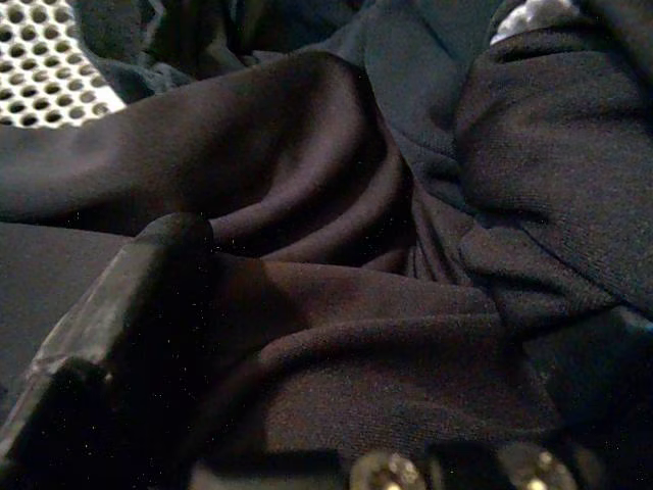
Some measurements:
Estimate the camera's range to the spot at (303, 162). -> around 114 mm
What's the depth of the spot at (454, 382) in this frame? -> around 80 mm
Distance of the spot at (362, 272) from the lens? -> around 94 mm
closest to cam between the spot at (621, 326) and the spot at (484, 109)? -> the spot at (621, 326)
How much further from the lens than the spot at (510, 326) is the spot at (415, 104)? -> around 42 mm
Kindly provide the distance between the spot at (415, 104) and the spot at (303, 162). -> around 40 mm
